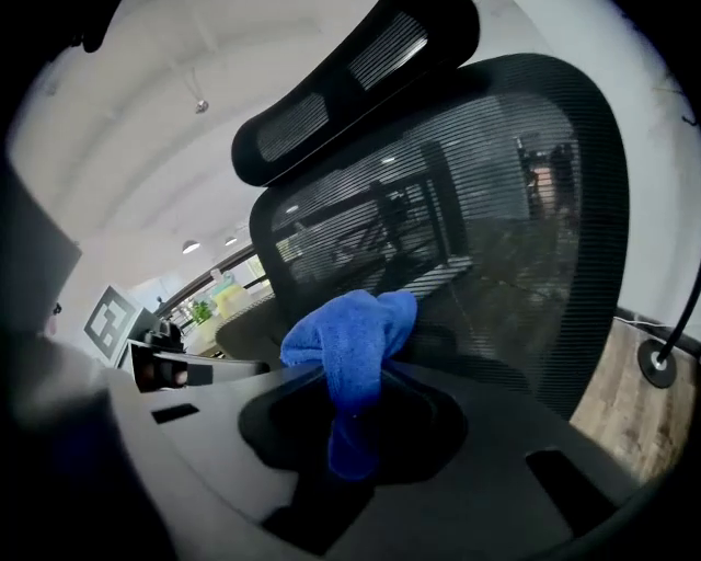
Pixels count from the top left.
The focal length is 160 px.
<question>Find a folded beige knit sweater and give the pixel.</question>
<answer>Not visible.</answer>
<question>what depth is the spot at pixel [230, 350] at
Write numbers in words.</question>
<answer>Thirty-nine centimetres.</answer>
<question>What is the distance between the spot at pixel [375, 171] and the spot at pixel [266, 190], measured point to point? Write numbers in words.</question>
<answer>Twenty-one centimetres.</answer>
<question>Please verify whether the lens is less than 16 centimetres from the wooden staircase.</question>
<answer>No wooden staircase visible.</answer>
